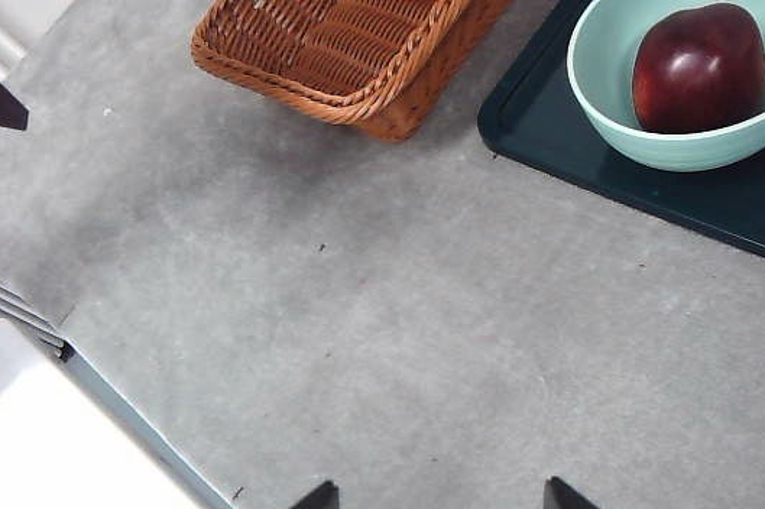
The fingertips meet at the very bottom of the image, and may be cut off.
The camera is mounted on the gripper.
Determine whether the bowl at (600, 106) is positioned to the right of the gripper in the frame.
Yes
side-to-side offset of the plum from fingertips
My estimate is 11.7 centimetres right.
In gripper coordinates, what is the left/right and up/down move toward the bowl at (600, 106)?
It's 8.2 centimetres right and 6.5 centimetres up in the gripper's frame.
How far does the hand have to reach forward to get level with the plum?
Looks like 21.3 centimetres.
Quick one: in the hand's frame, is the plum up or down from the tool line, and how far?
8.1 centimetres up in the tool frame.
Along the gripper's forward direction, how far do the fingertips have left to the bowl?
Roughly 24.8 centimetres ahead of the tips.
